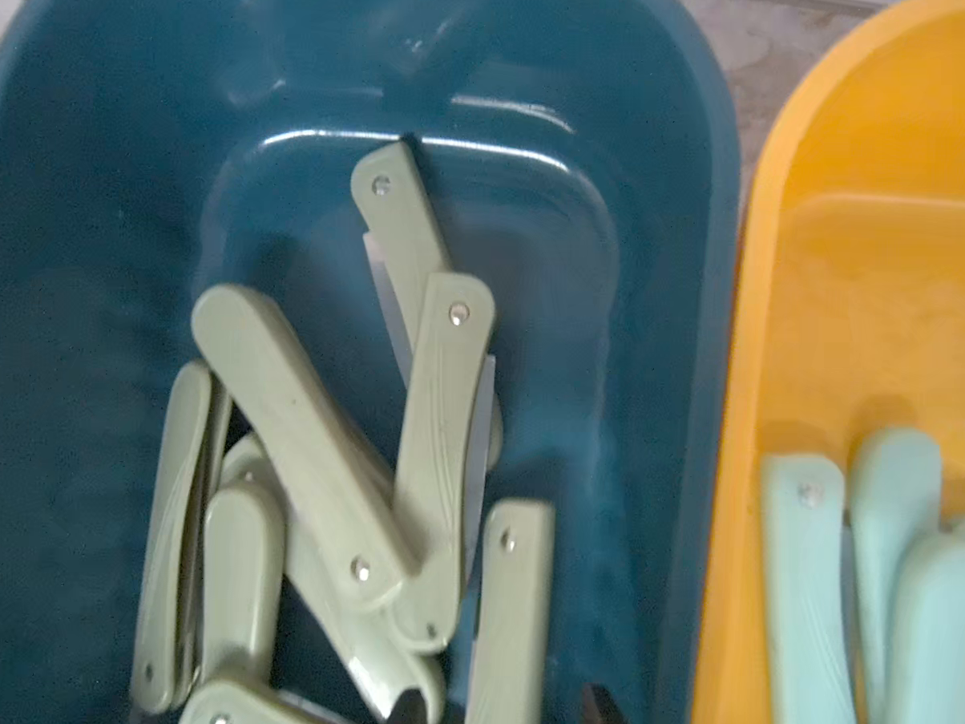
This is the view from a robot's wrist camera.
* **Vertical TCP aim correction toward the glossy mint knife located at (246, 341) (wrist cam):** up
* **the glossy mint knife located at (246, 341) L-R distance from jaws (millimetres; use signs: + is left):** +73
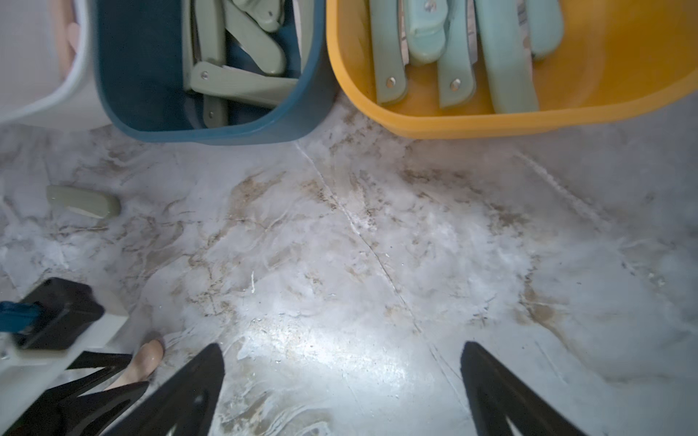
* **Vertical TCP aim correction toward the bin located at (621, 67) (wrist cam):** up
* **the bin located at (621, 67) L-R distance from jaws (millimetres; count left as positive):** -147
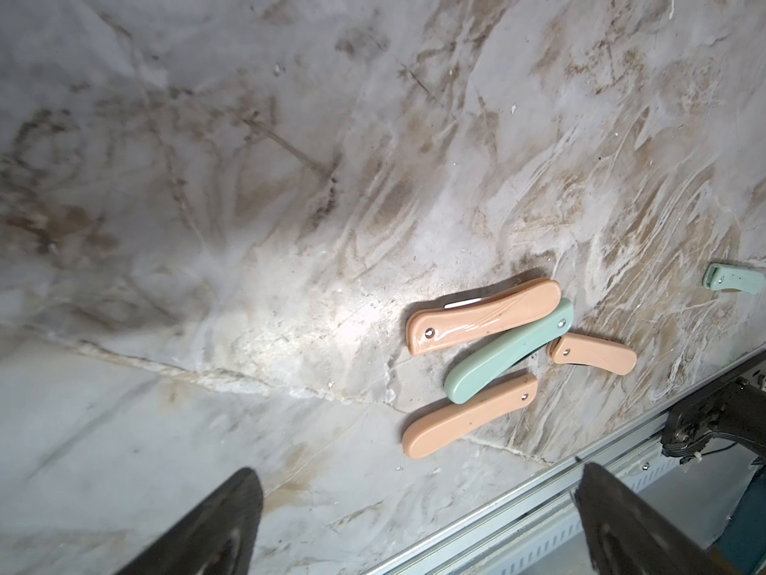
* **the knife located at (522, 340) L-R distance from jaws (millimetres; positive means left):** -63
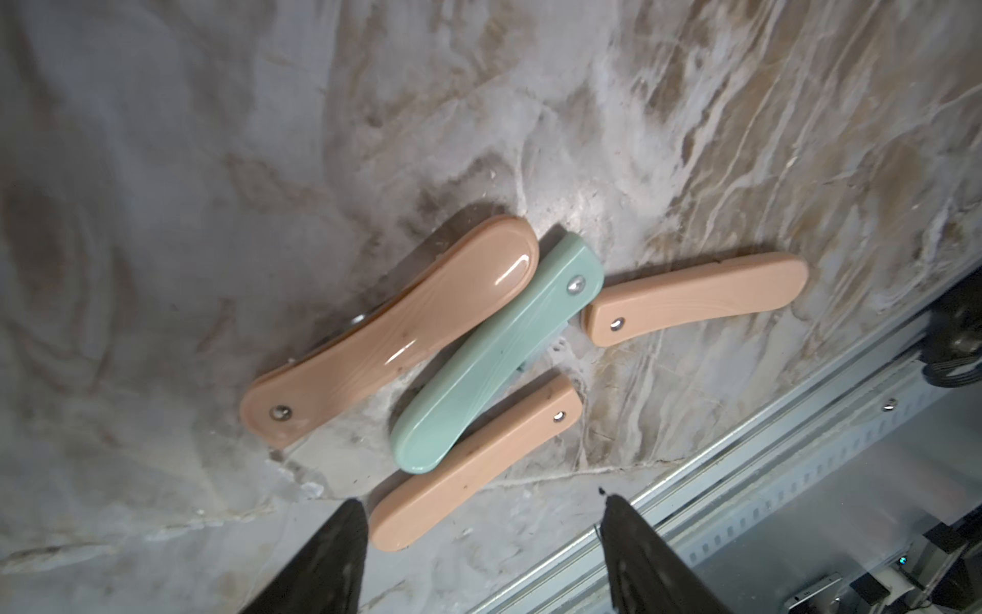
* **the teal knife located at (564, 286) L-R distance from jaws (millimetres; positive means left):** -25
